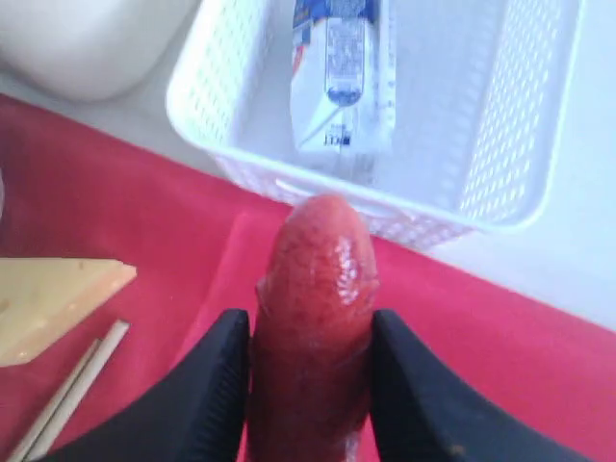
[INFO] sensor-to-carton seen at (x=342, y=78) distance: 8.8 inches
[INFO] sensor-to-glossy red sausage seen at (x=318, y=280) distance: 3.7 inches
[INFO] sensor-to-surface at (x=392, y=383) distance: 3.6 inches
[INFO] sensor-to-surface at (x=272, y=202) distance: 9.8 inches
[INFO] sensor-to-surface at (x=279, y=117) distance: 10.7 inches
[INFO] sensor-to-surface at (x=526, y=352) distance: 9.2 inches
